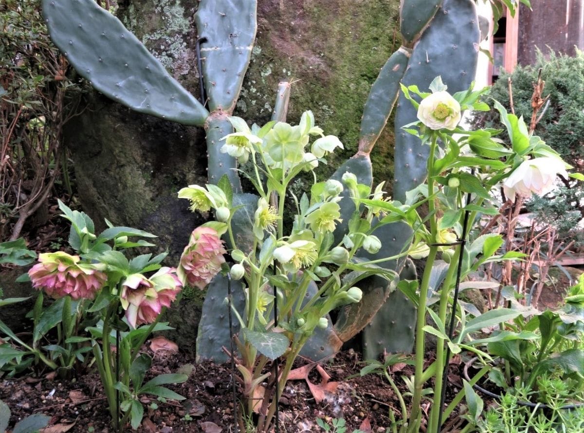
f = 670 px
[request] The pink hellebore flower at column 66, row 275 to the green leaf at column 490, row 319, how far?
[reply] 0.403 meters
[request] What distance separates the white hellebore flower at column 534, row 177 from the camera?
[reply] 0.564 meters
[request] Which of the green stem at column 397, row 394 and the green leaf at column 490, row 319 is at the front, depth-wise?
[reply] the green leaf
[request] The spot at pixel column 458, row 84 and the pink hellebore flower at column 66, row 275: which one is nearer to the camera?
[reply] the pink hellebore flower at column 66, row 275
[request] Distance, the black metal stake at column 201, row 70 to the green stem at column 397, row 394?
[reply] 0.472 meters
[request] Can you tell how far the black metal stake at column 201, row 70 is from the camera?
[reply] 0.871 meters
[request] Tell me how far into the scene the spot at pixel column 139, row 174 sits, measured from the camera.
[reply] 0.915 meters
